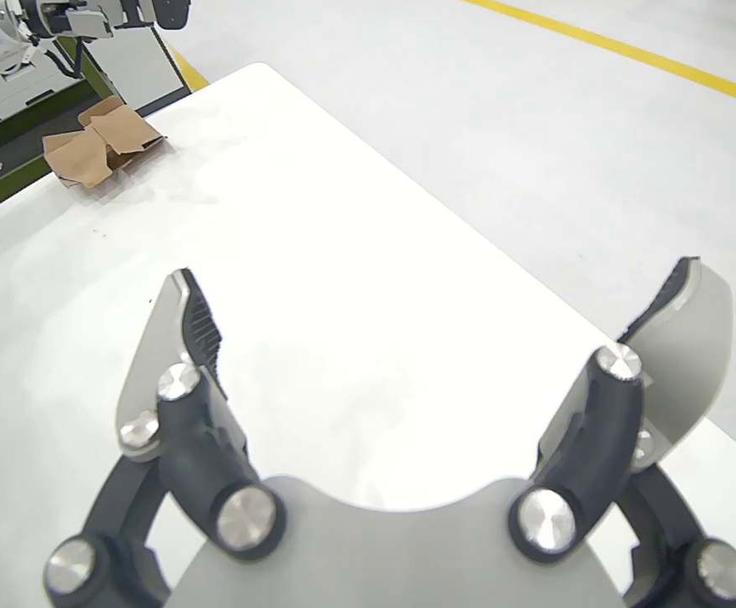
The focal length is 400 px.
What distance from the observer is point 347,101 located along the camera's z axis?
1.605 metres

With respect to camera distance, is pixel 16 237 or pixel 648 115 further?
pixel 648 115

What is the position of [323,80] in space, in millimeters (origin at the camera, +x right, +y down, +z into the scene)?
(-215, -1018, 1714)

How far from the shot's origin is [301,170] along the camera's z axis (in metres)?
0.516

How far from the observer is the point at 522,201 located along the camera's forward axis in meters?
1.168

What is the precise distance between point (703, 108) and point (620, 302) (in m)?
0.952

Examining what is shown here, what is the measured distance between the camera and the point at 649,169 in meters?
1.117

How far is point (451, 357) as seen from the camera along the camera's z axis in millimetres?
360

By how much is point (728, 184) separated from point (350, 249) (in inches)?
51.34

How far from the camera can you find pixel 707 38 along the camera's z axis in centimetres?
136.8

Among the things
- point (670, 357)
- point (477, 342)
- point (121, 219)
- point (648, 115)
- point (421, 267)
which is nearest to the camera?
point (670, 357)

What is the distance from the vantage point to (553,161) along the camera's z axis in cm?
121.7

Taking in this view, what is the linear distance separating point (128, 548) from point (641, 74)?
196.0 cm

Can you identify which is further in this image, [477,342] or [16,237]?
[16,237]

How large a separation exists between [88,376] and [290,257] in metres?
0.234

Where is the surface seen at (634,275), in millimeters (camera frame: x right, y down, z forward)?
(708, -70, 971)

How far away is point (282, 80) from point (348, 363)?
50.4 cm

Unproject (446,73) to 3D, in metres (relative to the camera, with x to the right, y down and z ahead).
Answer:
(0.334, -1.012, 1.580)

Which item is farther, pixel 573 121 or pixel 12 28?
pixel 573 121

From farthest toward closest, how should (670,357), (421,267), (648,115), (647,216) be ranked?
(648,115), (647,216), (421,267), (670,357)

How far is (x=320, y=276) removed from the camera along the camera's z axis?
1.425 feet

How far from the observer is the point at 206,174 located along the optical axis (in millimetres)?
550

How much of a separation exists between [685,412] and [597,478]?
0.094ft
